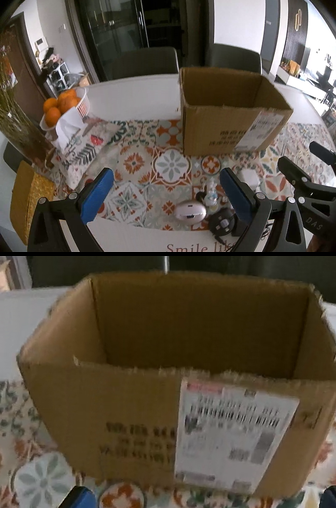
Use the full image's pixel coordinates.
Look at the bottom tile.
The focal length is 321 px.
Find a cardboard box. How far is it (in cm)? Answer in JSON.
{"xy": [182, 404], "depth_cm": 20.6}
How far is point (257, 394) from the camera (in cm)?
19.2
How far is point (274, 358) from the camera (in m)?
0.341
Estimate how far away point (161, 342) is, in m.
0.347
